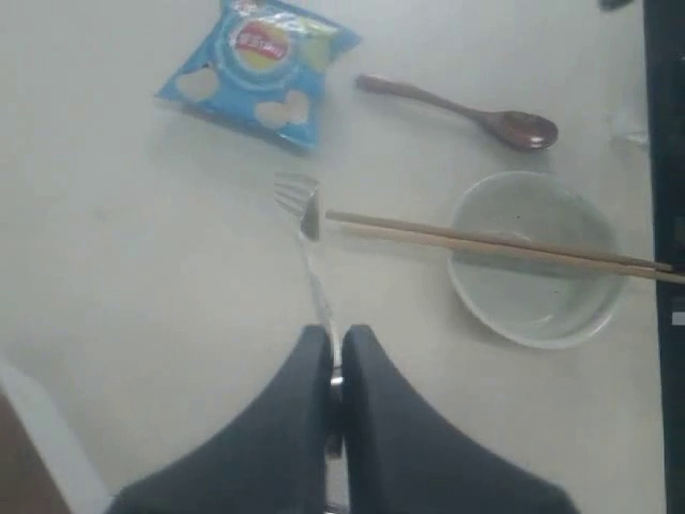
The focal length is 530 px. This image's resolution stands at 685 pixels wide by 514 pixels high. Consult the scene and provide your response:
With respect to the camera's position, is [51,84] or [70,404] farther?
[51,84]

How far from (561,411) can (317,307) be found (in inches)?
7.28

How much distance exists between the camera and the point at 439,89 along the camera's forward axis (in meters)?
0.478

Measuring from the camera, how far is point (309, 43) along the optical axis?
424mm

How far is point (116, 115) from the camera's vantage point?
43.3 cm

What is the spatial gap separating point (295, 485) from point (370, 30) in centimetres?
49.6

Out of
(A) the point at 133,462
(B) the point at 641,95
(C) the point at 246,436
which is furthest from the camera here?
(B) the point at 641,95

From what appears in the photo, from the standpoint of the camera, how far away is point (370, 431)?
0.240 ft

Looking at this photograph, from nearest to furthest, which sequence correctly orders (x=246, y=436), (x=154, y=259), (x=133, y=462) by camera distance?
(x=246, y=436) → (x=133, y=462) → (x=154, y=259)

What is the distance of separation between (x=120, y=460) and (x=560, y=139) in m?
0.422

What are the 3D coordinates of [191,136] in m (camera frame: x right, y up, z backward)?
(-0.123, 0.079, -0.432)

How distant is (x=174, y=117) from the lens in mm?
438

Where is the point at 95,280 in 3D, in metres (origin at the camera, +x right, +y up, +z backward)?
(-0.173, -0.033, -0.374)

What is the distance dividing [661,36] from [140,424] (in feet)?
1.882

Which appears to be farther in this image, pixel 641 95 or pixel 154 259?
pixel 641 95

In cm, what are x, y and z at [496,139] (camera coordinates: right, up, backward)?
(13.5, 8.2, -46.2)

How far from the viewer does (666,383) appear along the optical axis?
38.6 cm

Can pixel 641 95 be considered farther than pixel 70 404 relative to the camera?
Yes

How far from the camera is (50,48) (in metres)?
0.454

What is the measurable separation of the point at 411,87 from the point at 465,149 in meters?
0.072

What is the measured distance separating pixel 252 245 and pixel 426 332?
145 millimetres

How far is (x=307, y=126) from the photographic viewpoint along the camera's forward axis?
414 millimetres

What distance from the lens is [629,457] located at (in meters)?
0.362
